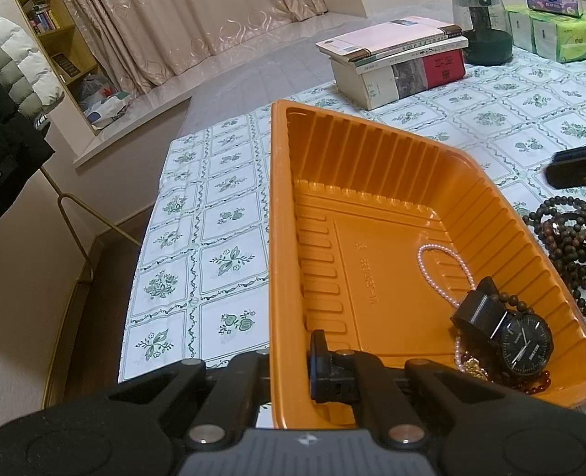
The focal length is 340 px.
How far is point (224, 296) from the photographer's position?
346 mm

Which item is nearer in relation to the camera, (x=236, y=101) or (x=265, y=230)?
(x=265, y=230)

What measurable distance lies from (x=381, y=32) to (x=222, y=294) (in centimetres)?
53.5

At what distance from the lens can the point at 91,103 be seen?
5.210ft

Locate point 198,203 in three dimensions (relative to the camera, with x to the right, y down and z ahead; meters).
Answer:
(-0.141, -0.052, 0.496)

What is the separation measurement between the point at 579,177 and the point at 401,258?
0.150 metres

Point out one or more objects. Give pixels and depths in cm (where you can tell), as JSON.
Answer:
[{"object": "dark green jar", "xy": [483, 25], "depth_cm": 50.3}, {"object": "orange plastic tray", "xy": [364, 283], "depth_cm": 22.8}, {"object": "black watch", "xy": [524, 343], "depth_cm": 16.7}, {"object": "pink pearl bracelet", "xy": [425, 256]}]

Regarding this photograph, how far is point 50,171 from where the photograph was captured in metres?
1.201

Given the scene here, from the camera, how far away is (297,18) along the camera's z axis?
170.8 centimetres

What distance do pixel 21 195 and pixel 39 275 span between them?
0.337m

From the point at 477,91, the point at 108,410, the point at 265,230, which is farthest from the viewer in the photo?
the point at 477,91

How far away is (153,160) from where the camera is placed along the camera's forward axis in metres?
1.441

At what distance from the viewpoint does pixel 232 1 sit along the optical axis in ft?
5.341

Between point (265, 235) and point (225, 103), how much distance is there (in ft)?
1.883

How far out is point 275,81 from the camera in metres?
0.827

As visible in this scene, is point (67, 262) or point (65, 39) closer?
point (67, 262)

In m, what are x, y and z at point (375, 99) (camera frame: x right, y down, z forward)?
(0.137, -0.236, 0.532)

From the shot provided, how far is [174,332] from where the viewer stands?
0.331 metres
